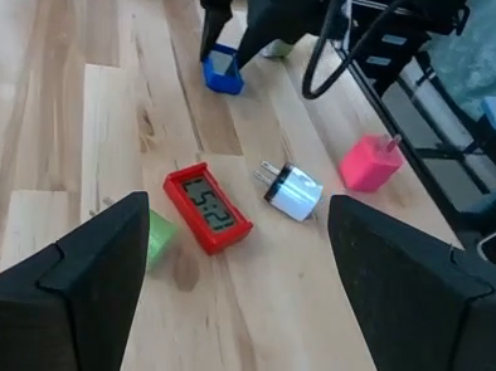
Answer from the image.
Would shifting the white charger to the right, in the camera's view, reduce its clearance from the red digital clock?
=> no
Of the two ends of the x-interval covering the white charger and the red digital clock, which, right or left, is set by the white charger?
=> right
